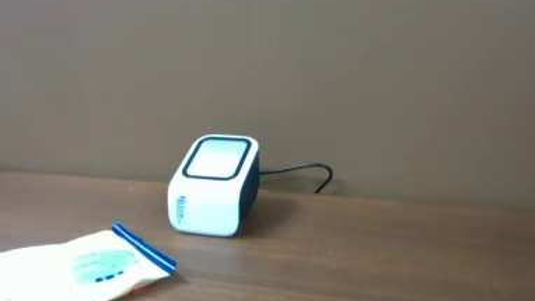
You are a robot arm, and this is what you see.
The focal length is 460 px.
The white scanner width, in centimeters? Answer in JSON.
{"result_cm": 10.5}
